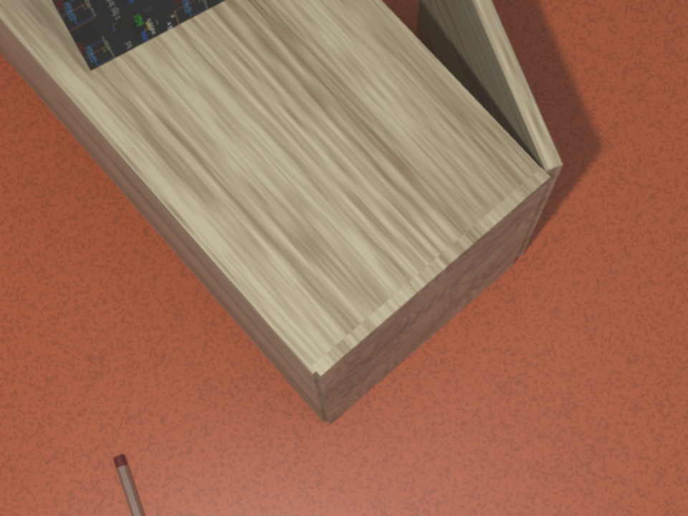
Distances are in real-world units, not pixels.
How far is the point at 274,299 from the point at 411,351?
0.294m

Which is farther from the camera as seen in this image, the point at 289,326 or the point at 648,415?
the point at 648,415

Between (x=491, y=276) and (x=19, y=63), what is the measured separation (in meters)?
0.463

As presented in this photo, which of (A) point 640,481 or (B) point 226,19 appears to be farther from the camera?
(A) point 640,481

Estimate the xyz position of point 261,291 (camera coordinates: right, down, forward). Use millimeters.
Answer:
(-60, 24, 1075)

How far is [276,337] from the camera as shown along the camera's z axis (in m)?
1.096

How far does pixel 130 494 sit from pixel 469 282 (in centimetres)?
36.4

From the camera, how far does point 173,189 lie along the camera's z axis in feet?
3.590

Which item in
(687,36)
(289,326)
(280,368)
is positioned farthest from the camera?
(687,36)

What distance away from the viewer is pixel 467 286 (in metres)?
1.257

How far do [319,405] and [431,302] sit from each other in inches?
5.42

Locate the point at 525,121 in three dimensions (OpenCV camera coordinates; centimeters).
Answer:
(13.7, -10.3, 110.3)

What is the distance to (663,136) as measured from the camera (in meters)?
1.406

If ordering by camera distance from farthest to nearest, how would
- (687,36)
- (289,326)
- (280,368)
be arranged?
(687,36) > (280,368) > (289,326)

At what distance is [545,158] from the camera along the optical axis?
1096mm

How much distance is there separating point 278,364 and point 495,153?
1.021 ft

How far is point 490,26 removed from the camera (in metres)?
1.120

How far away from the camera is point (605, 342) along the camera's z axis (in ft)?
4.464

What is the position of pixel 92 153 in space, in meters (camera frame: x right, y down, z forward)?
(-0.233, -0.097, 1.357)

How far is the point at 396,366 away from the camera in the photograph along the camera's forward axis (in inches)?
53.31

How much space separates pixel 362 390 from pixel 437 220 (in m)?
0.275

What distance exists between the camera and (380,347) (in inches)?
46.16
